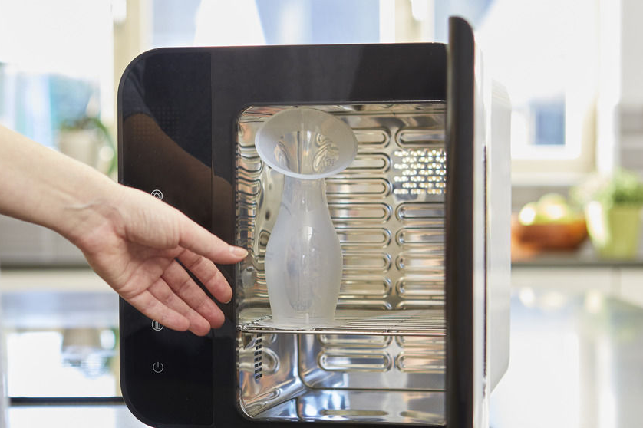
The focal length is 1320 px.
1. Give me the direct distance from the stainless steel interior at (373,279) to the black glass front panel at (206,187). Give it in centimeters.
19.4 cm.
2. What's the camera depth reading for the black glass front panel at (206,187) (centimeters)?
86.5 cm.
3. Find the distance between the breast pump funnel at (304,214) and the spot at (165,331). Give it in centimeters.
12.3 cm.
